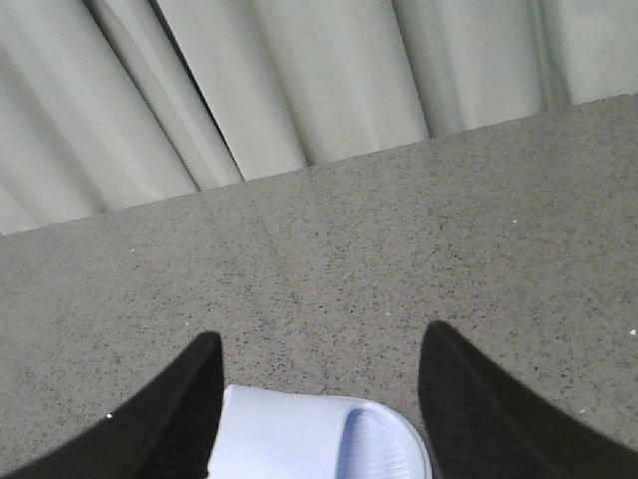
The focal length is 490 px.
1. Work out how far pixel (559,325) is from the camera's viewpoint. Roughly is fine. Answer in a sentence.
The depth of pixel (559,325) is 35 cm.
2. Pixel (618,301) vs pixel (340,129): is the first one nearer the camera?
Yep
3. If I'm looking through this camera, how far away is pixel (294,137)? Roughly is fine. Answer in a sentence.
Measured from the camera, pixel (294,137) is 65 cm away.
4. Pixel (185,193) or pixel (174,53), farther from camera? Answer in a sentence.
Of the pair pixel (185,193) and pixel (174,53), the one farther out is pixel (185,193).
